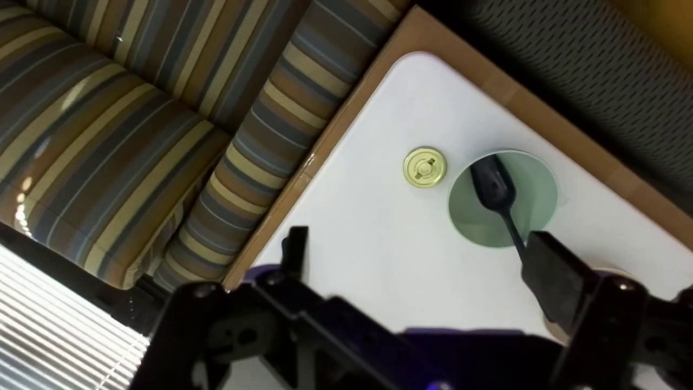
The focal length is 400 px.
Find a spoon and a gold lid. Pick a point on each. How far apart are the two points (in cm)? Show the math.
Spoon: at (494, 187), depth ≈ 58.4 cm
Gold lid: at (424, 161), depth ≈ 62.1 cm
Offset across the image ≈ 10.4 cm
Depth offset = 62.1 − 58.4 = 3.7 cm
Distance = √(offset across the image² + depth offset²) = √(10.4² + 3.7²) = 11.0 cm
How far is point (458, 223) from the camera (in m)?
0.60
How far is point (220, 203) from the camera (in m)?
0.77
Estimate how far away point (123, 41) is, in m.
0.85
